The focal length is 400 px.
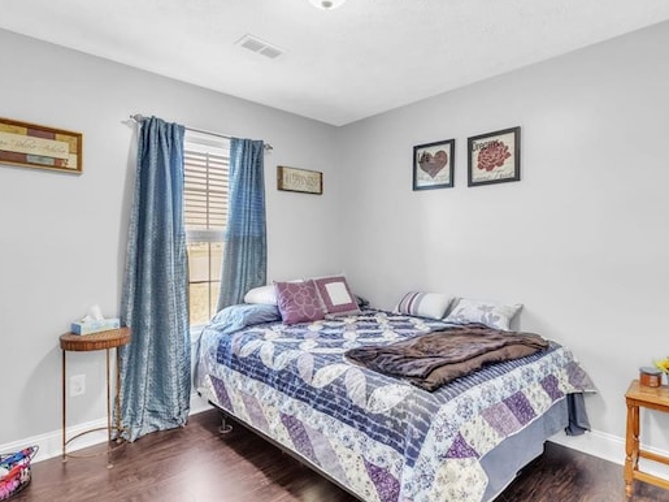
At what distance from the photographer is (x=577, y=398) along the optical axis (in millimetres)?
2521

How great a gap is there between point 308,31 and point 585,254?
218cm

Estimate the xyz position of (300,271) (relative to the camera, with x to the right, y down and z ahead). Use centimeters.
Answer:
(-33, 20, 383)

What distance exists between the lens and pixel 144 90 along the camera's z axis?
2.81 m

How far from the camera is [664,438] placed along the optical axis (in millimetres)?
2312

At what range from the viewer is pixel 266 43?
247 cm

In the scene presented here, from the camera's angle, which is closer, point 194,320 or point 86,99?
point 86,99

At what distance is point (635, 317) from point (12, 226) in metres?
3.70

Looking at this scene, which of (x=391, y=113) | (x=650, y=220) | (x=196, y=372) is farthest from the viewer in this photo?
(x=391, y=113)

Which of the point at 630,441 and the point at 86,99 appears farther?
the point at 86,99

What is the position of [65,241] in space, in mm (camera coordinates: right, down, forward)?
(-1713, -61, 2448)

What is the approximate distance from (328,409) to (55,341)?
1798mm

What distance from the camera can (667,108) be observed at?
2.34m

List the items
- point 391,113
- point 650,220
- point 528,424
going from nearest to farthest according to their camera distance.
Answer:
point 528,424, point 650,220, point 391,113

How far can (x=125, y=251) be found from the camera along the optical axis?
8.84ft

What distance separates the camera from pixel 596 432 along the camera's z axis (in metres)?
2.53

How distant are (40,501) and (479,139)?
3545 millimetres

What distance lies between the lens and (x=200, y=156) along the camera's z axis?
318 centimetres

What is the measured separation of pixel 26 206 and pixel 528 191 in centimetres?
325

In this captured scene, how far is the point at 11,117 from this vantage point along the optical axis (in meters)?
2.26

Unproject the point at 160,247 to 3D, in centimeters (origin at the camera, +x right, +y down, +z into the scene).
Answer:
(-124, -2, 276)

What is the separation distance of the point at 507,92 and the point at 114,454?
3602 mm
